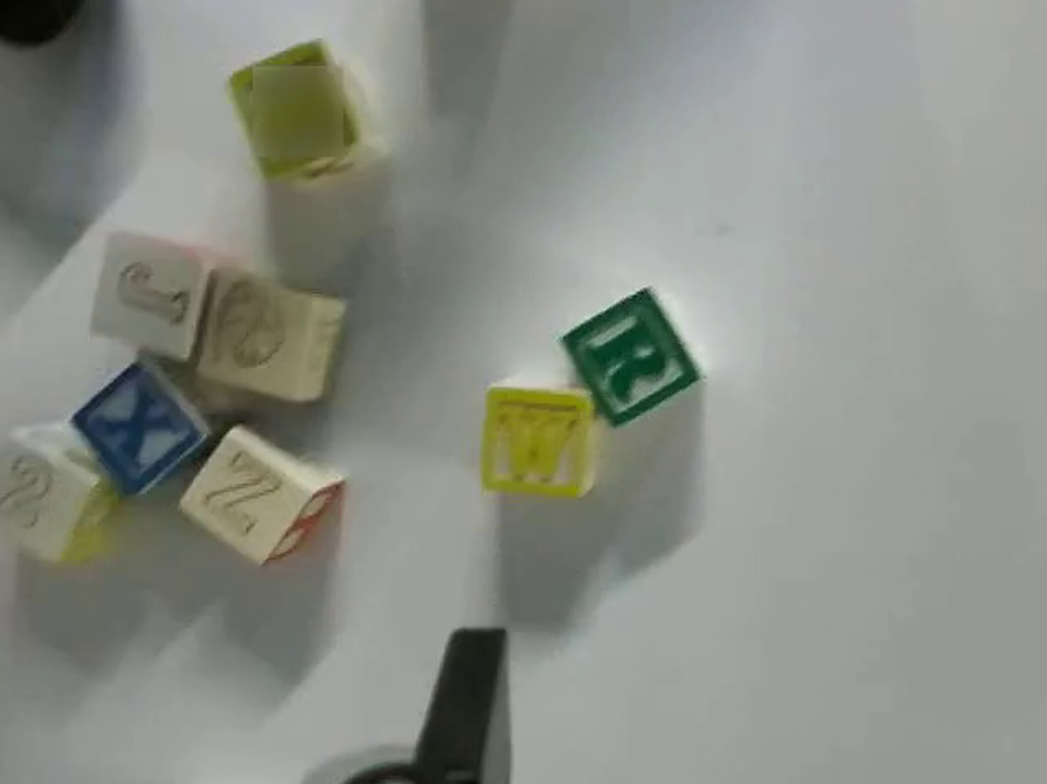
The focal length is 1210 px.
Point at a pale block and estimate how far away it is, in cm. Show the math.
Pixel: (276, 325)
Edge pixels: (207, 321), (333, 352)
Span in pixels = √((333 - 207)² + (352 - 321)²) = 130 px
True span ≈ 3.6 cm
Distance = focal length · true span / span in pixels = 1210 · 3.6 / 130 = 33.5 cm
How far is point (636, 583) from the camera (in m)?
0.373
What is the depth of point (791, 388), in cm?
35.9
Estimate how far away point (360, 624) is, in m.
0.387
